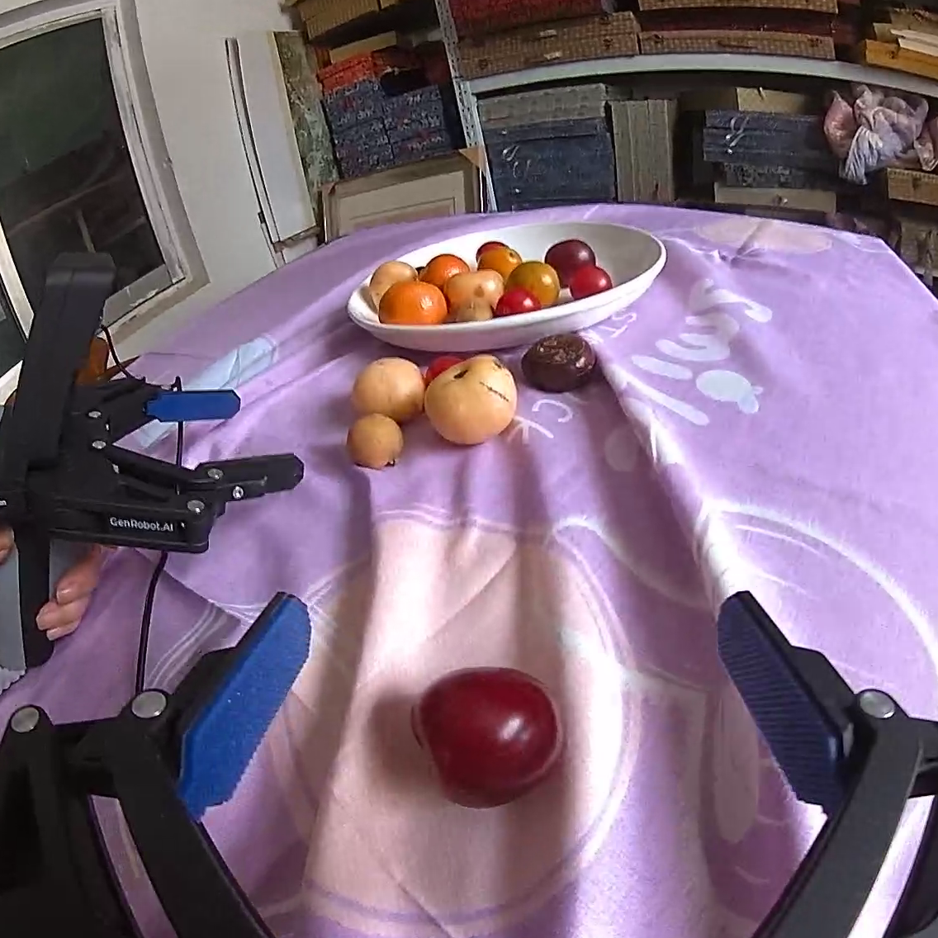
What does the dark wrinkled fruit at x=558, y=362 measure across, in mm? No need to be exact. Answer in a sentence.
Answer:
It's about 43mm across.
If you measured from the camera, would the dark red plum at x=490, y=736 or the white oval bowl at x=495, y=337 be closer? Tell me briefly.
Answer:
the dark red plum
What is the Euclidean distance between the white oval bowl at x=495, y=337 and the small brown fruit at x=375, y=440, in mm? No need to be exact. Tell me briefly.
Answer:
Roughly 102mm.
